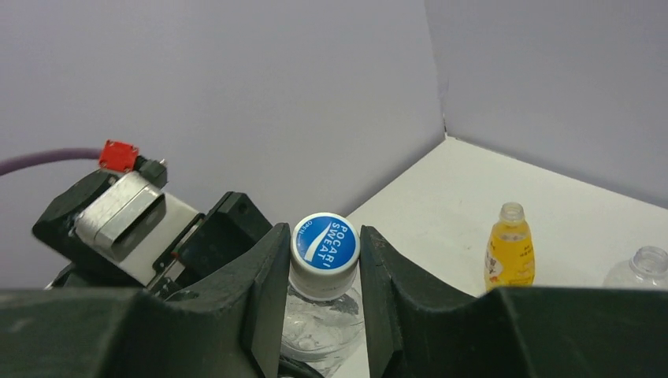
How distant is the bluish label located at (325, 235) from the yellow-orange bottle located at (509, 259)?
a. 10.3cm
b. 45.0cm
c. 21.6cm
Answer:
b
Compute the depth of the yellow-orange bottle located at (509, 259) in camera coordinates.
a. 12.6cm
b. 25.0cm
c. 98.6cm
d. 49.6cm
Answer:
d
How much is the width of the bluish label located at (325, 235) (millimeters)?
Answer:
24mm
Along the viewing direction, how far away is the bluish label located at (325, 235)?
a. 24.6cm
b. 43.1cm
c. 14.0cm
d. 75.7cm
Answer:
c
